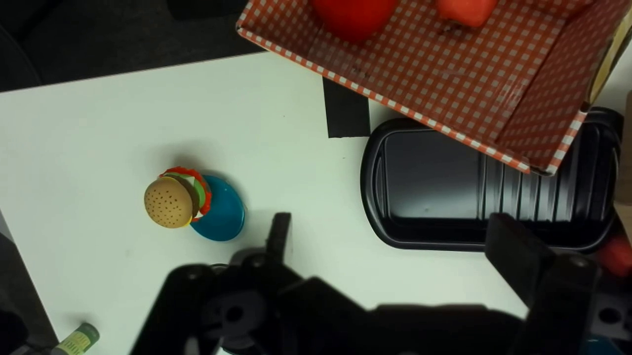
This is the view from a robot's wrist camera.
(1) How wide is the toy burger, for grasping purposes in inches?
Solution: To fit around the toy burger, the fingers should spread 3.1 inches.
